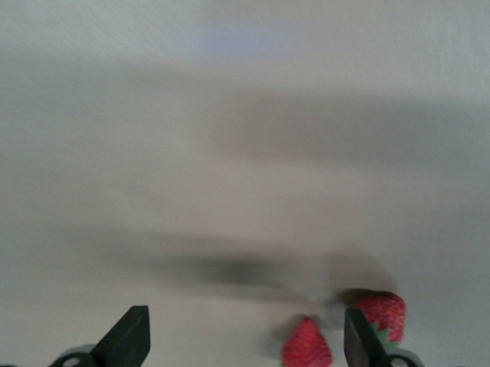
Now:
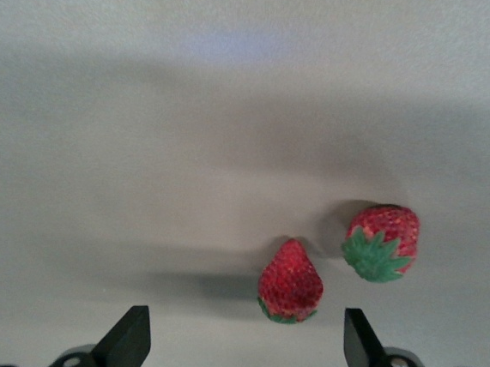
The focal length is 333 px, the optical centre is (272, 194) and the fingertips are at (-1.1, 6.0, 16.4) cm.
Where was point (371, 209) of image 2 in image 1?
[368, 299]
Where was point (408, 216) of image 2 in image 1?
[396, 305]
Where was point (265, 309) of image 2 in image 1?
out of view
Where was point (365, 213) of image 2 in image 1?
[364, 305]
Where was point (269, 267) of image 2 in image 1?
[290, 342]
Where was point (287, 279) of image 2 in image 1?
[305, 353]
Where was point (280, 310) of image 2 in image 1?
out of view
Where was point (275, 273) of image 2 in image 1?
[294, 347]
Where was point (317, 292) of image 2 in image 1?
[327, 363]
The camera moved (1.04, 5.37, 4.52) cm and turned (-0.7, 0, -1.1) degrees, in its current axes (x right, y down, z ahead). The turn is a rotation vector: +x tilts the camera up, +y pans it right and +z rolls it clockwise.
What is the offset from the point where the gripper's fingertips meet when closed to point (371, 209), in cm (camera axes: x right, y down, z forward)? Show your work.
Match in image 1: (368, 299)
Lens distortion: small
With the camera's turn undone = (368, 299) rotated by (0.7, 0, 1.1) degrees = (366, 296)
Disparity in y = 296 - 209 = 87 px
Pixels from centre = 296 - 194 = 102 px
Depth = (focal length · move down - pixels from centre · move ahead) / disparity = (333 · 5.37 - 102 · 4.52) / 87 = (1788.21 - 461.04) / 87 = 1327.17 / 87 = 15.3 cm
Right of the camera = (x - centre x) · depth / focal length = (371 - 272) · 15.3 / 333 = 4.5 cm
Down from the camera = (y - centre y) · depth / focal length = (209 - 194) · 15.3 / 333 = 0.7 cm
From the fingertips = (right, down, depth) - fingertips = (4.5, 0.7, 15.3) - (-1.1, 6.0, 16.4) = (5.6, -5.3, -1.1) cm
If I closed now, would that point be between the fingertips? no
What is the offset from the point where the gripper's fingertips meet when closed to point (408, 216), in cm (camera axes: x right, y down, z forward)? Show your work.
Match in image 1: (396, 305)
Lens distortion: small
With the camera's turn undone = (396, 305) rotated by (0.7, 0, 1.1) degrees = (393, 303)
Disparity in y = 303 - 216 = 87 px
Pixels from centre = 303 - 194 = 109 px
Depth = (focal length · move down - pixels from centre · move ahead) / disparity = (333 · 5.37 - 109 · 4.52) / 87 = (1788.21 - 492.68) / 87 = 1295.53 / 87 = 14.9 cm
Right of the camera = (x - centre x) · depth / focal length = (408 - 272) · 14.9 / 333 = 6.1 cm
Down from the camera = (y - centre y) · depth / focal length = (216 - 194) · 14.9 / 333 = 1.0 cm
From the fingertips = (right, down, depth) - fingertips = (6.1, 1.0, 14.9) - (-1.1, 6.0, 16.4) = (7.2, -5.0, -1.5) cm
If I closed now, would that point be between the fingertips? no
